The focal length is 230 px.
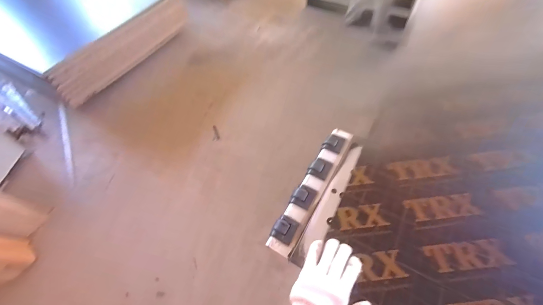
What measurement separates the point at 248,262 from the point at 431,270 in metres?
1.09

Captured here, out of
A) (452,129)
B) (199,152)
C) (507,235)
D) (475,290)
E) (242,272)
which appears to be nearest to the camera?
(475,290)

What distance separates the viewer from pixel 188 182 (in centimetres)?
174.6

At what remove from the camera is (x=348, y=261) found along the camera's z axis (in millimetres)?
482

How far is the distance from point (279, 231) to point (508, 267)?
465mm

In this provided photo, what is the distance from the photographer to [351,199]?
56.9cm

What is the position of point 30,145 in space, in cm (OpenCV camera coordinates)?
(-213.9, -6.5, 207.4)

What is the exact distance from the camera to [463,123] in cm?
65.2

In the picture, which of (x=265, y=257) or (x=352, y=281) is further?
(x=265, y=257)

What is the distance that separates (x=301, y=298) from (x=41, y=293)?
1886mm

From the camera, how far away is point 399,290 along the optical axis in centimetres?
46.0

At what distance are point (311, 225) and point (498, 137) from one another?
1.986ft

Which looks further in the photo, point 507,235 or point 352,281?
point 507,235

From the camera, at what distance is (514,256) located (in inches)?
19.23

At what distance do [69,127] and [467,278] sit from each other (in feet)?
8.81

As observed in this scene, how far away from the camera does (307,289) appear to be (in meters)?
0.44

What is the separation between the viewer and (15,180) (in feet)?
5.91

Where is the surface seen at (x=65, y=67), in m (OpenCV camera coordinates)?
(-1.664, -0.687, 1.893)

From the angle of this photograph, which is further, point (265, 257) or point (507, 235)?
point (265, 257)

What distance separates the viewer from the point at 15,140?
2.01m

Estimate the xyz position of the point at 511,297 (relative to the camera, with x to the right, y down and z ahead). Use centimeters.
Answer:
(46.1, 27.8, 44.9)

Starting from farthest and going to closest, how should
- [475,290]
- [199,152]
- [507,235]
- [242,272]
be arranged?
1. [199,152]
2. [242,272]
3. [507,235]
4. [475,290]

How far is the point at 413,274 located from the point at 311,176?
11.89 inches
